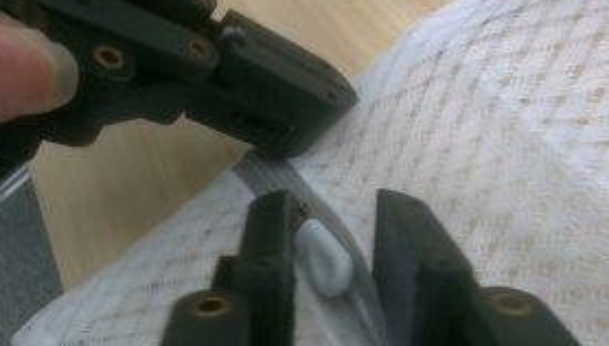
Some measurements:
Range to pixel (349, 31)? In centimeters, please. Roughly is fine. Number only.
16
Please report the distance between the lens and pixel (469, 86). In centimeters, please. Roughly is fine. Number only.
13
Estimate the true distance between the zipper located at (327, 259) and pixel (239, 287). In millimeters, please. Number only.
50
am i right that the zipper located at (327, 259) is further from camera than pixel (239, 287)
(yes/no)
yes
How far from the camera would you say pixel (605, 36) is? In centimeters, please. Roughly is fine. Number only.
12
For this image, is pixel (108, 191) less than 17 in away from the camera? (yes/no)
yes
